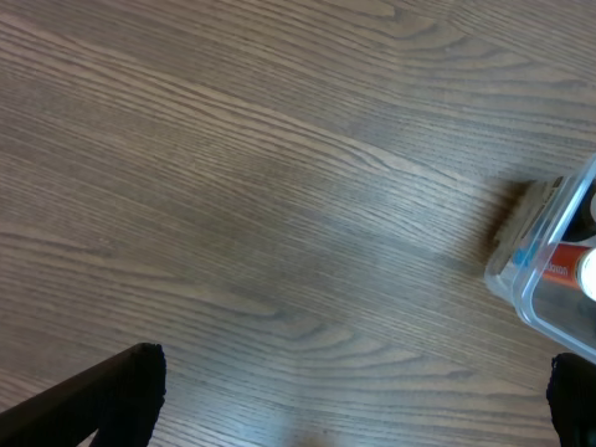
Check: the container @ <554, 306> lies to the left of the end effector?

no

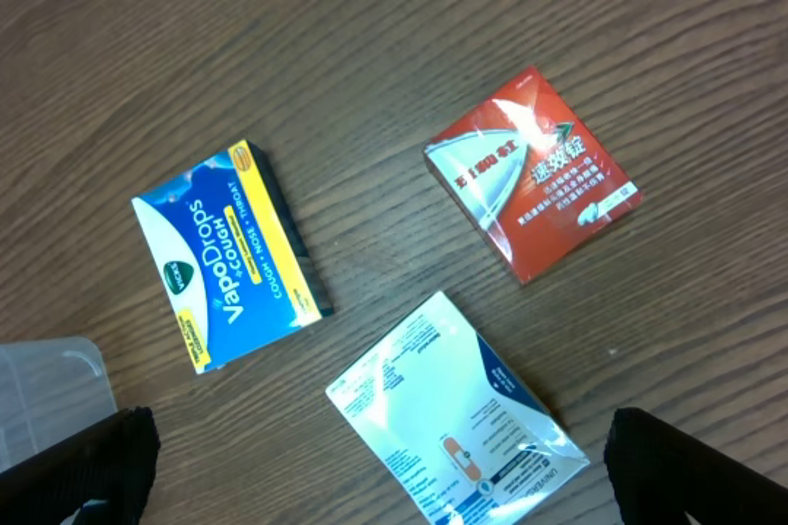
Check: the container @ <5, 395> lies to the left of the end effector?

yes

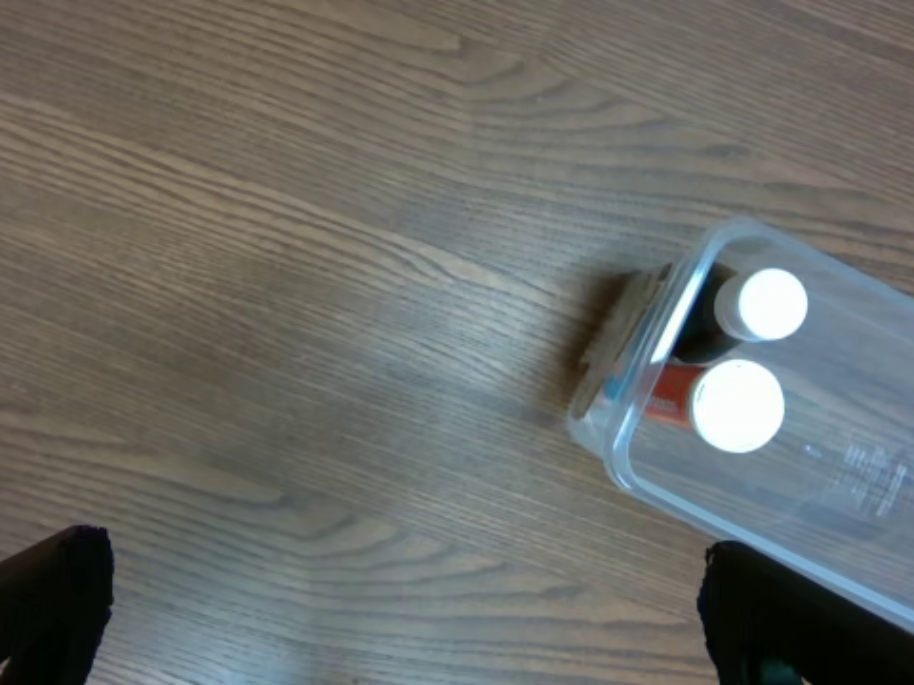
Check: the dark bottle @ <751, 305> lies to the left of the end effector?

no

